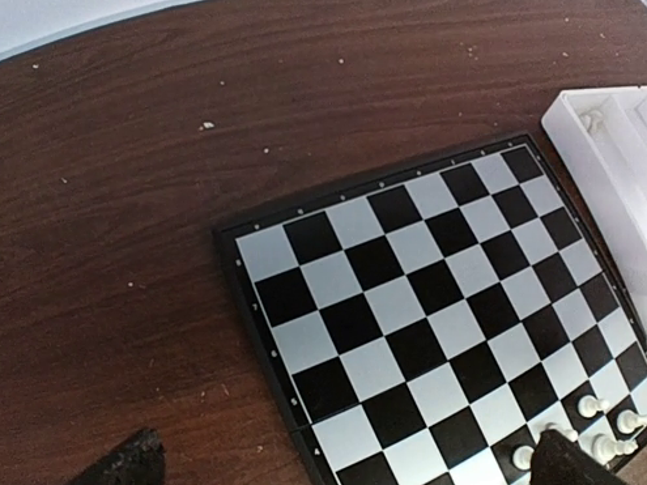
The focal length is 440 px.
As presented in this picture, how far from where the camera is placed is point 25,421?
0.782 feet

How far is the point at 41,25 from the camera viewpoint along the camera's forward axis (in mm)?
375

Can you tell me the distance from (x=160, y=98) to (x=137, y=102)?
2.0cm

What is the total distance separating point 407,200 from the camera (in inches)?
12.28

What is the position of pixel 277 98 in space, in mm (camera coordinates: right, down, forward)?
(-40, -122, 360)

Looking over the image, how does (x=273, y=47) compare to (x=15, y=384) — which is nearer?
(x=15, y=384)

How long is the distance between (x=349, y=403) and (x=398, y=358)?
0.042 meters

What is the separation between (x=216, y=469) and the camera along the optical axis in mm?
244

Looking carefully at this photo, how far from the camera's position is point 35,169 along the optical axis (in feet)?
1.027

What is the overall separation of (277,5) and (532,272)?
1.165ft

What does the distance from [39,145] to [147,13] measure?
0.182 metres

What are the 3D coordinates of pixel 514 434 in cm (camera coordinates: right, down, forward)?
(12.3, 12.7, 25.1)

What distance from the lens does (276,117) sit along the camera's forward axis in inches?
13.84

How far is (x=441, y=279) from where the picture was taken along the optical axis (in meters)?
0.290

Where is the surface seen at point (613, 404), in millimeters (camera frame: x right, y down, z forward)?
(213, 122, 262)

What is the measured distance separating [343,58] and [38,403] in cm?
38.1

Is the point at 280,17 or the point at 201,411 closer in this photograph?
the point at 201,411

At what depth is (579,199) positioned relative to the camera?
35.0cm

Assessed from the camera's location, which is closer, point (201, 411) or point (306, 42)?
point (201, 411)

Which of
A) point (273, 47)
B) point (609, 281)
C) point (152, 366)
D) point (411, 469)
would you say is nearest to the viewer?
point (411, 469)

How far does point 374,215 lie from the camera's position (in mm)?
305

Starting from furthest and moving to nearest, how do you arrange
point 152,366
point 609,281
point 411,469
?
point 609,281, point 152,366, point 411,469

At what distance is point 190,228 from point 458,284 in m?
0.192
